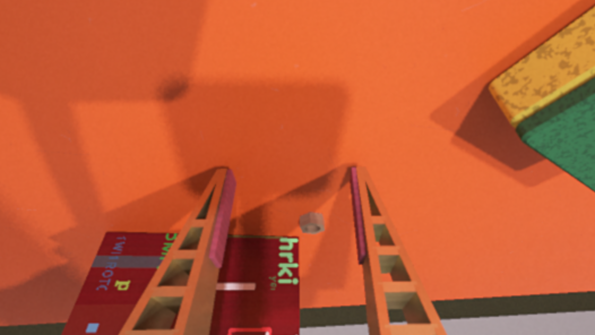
> Tell me the sideways offset of the nut located at (312, 220) relative to the end effector.
right by 8 millimetres
> how far in front of the tool tip is pixel (467, 111), along the approach
5 millimetres
> Which one's closer to my fingers, pixel (527, 166) or the box located at (238, 331)?
a: pixel (527, 166)
b: the box located at (238, 331)
b
> which way to nudge the arm for pixel (467, 111), left or right
a: left
b: right
b
> How far is the nut located at (312, 220) from me, looking through this camera?
a: 111 millimetres
b: 168 millimetres
b
